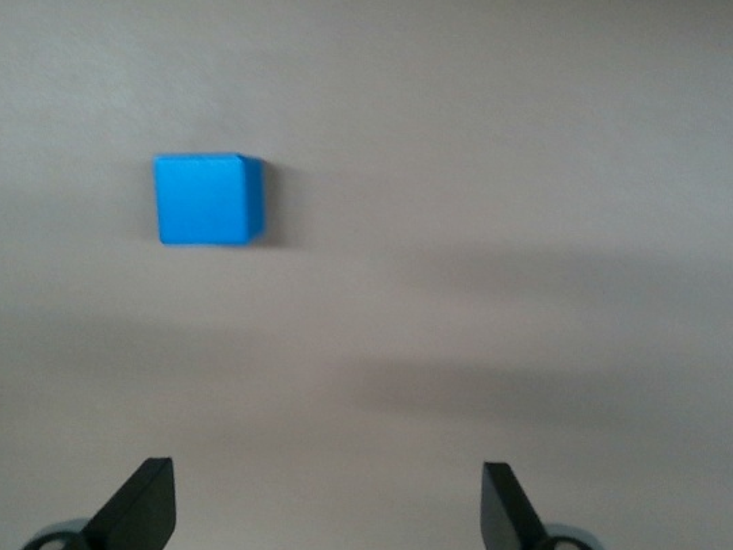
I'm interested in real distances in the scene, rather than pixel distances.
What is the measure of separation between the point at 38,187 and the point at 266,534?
0.282 meters

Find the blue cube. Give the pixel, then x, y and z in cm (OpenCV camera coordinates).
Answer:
[210,199], at (-8.4, -4.0, 28.2)

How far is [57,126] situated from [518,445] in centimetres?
36.4

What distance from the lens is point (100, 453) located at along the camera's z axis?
365 mm

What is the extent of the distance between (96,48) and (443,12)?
0.681 ft

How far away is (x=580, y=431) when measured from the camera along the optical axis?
14.09 inches

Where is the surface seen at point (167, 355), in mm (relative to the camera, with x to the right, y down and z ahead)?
(-134, 54, 350)

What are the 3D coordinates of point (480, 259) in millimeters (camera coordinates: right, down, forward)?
(73, -10, 336)

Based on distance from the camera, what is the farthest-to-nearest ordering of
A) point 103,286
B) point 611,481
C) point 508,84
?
point 611,481 → point 103,286 → point 508,84

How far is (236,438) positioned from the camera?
1.185ft

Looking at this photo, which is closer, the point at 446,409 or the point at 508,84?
the point at 508,84

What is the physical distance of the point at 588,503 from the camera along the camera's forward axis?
14.50 inches

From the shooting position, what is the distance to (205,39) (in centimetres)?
31.2

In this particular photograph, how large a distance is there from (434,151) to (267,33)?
0.397 feet

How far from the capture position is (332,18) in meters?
0.309

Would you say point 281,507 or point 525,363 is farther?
point 281,507

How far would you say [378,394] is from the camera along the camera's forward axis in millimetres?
354

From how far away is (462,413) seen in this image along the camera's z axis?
0.356 metres
